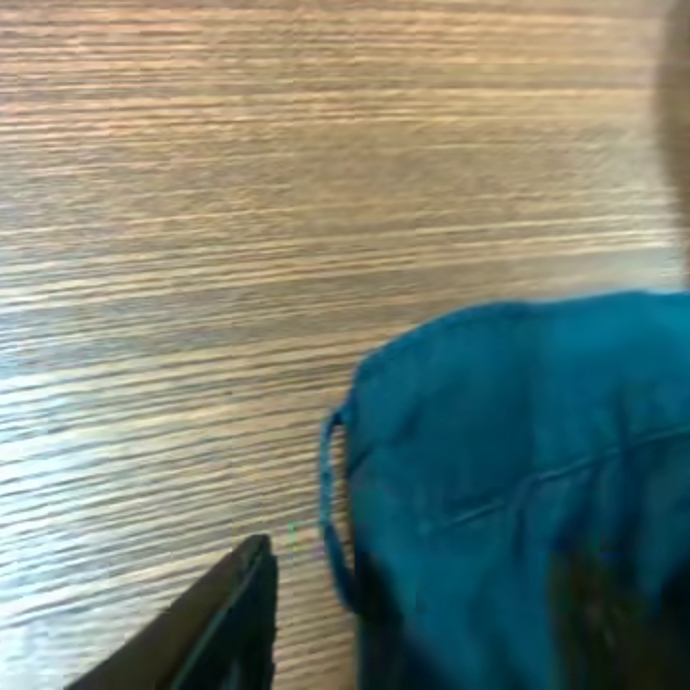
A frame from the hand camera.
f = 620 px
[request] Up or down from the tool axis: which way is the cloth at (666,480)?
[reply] The gripper should go down.
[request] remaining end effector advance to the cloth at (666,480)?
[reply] 5.3 cm along the approach axis.
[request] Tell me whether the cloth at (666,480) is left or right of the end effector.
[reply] Looks like right.
